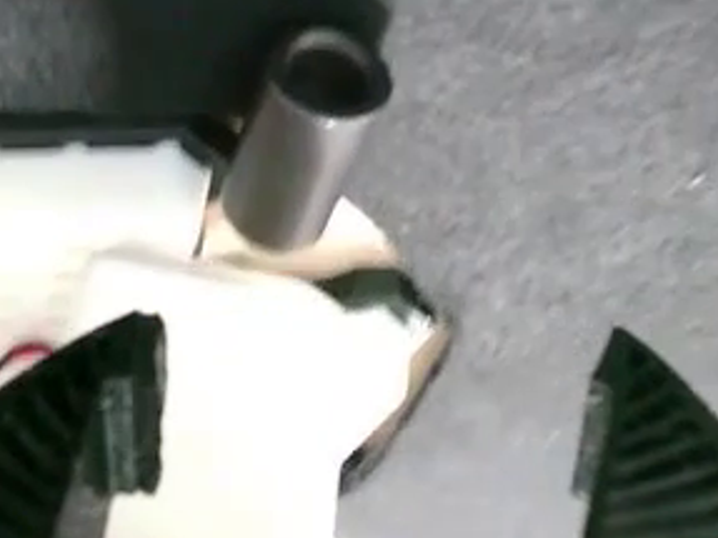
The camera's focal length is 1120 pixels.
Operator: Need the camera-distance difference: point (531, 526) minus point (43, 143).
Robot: Point (531, 526) is farther by 120 mm.
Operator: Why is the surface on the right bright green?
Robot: It isn't green; it's grey.
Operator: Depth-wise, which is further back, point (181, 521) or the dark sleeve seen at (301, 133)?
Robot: That would be point (181, 521).
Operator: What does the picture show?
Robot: A hollow grey cylinder stands among white and tan items on a speckled grey surface, with two black ridged gripper fingers at the edges.
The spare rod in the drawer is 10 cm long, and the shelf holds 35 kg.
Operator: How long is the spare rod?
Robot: 10 cm
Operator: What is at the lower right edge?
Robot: A black ridged gripper finger.
